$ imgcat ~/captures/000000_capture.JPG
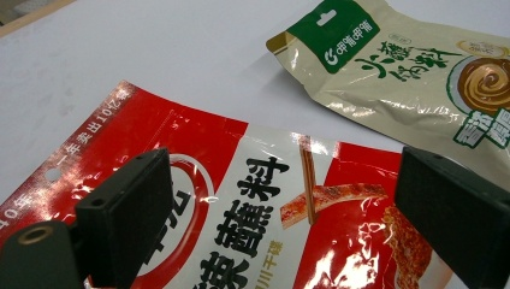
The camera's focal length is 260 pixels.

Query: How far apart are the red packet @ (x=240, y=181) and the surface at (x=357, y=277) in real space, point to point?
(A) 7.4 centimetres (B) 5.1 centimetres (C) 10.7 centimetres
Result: A
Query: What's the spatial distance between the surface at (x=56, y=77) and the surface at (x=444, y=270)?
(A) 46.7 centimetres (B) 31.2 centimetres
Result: B
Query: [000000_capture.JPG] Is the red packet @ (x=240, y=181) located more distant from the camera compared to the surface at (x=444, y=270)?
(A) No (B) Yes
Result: B
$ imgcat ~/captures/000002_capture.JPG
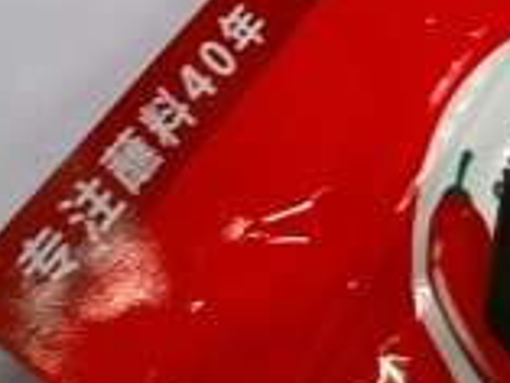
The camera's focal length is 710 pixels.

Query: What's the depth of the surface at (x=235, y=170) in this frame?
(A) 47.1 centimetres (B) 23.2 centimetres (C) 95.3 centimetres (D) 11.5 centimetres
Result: D
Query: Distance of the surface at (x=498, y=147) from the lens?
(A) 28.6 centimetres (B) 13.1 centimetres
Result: B
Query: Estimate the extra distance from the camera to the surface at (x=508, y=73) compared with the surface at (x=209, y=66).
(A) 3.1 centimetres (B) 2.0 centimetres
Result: B
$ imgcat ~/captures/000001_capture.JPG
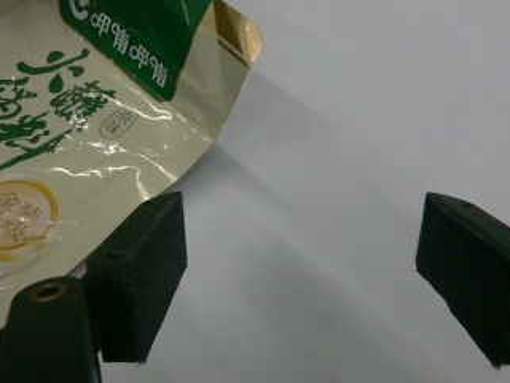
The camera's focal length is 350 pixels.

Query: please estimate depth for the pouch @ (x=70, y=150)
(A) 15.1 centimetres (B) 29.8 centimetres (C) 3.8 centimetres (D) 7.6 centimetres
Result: A
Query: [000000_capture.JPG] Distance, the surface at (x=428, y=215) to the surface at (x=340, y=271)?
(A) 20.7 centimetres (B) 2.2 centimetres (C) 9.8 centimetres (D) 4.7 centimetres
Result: D
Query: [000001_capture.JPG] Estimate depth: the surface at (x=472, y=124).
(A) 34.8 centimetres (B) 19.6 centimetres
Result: B
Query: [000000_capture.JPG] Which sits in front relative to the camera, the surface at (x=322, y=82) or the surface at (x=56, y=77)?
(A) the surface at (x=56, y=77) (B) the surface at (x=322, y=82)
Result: B
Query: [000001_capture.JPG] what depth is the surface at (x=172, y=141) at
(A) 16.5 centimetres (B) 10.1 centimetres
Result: A
